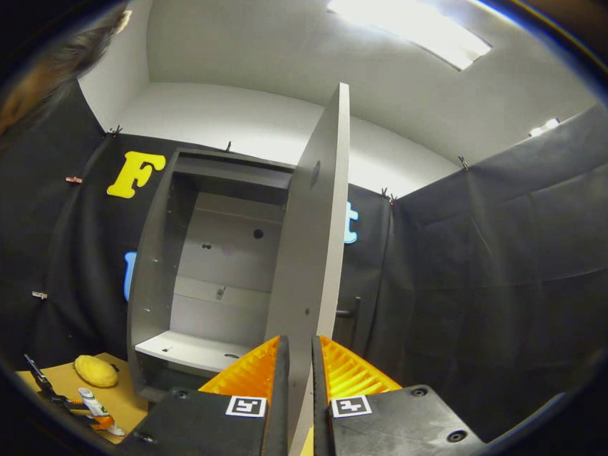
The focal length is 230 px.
> Could you figure out which of pixel 116,306 and the cabinet at pixel 213,256 is farther away?
pixel 116,306
> Which has the larger depth value, pixel 170,215 or pixel 281,69?
pixel 281,69
> What is the distance between the camera and pixel 192,197? (in cm)
approximately 57.1 centimeters
> I'm wondering how far pixel 192,197 is from the cabinet at pixel 213,256. (in cm)
approximately 19.6 centimeters
> Now find how far pixel 170,215 is from pixel 116,306. (in cm)
approximately 66.9 centimeters
